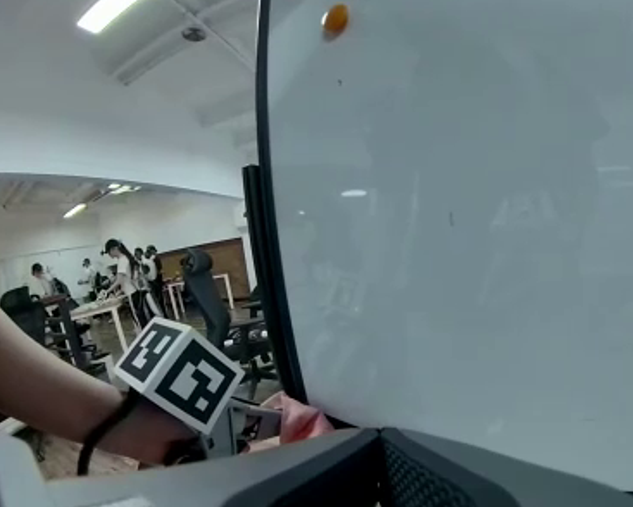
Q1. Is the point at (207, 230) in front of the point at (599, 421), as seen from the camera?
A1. no

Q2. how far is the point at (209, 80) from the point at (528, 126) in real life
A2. Roughly 430.5 cm in a straight line.

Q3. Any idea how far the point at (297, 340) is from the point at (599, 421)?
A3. The distance is about 31.7 cm.

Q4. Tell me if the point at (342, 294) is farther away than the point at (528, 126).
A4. yes

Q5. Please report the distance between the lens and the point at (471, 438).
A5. 16.8 cm.

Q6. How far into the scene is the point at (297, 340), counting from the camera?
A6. The depth is 31.4 cm.

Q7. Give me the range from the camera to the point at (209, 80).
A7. Somewhere near 336.7 cm.

